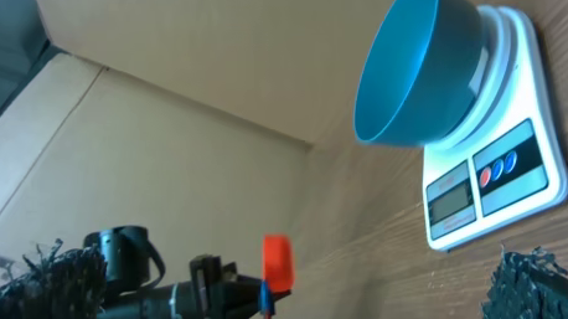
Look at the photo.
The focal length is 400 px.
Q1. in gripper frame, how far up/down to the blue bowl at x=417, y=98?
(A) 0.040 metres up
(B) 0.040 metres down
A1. (B)

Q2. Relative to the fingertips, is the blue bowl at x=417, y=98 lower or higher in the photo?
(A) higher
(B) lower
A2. (A)

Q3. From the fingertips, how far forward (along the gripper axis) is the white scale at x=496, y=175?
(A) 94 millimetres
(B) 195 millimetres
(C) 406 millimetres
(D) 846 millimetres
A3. (B)

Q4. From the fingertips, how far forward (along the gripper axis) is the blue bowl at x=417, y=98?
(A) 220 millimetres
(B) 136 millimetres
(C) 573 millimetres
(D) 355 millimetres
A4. (A)

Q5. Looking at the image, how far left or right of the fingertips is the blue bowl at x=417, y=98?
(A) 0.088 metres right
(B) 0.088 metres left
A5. (A)

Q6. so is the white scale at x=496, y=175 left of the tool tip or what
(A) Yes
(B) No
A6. (B)

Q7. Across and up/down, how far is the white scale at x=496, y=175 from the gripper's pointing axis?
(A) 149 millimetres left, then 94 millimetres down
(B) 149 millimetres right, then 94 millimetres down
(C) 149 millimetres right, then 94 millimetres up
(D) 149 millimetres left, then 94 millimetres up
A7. (B)

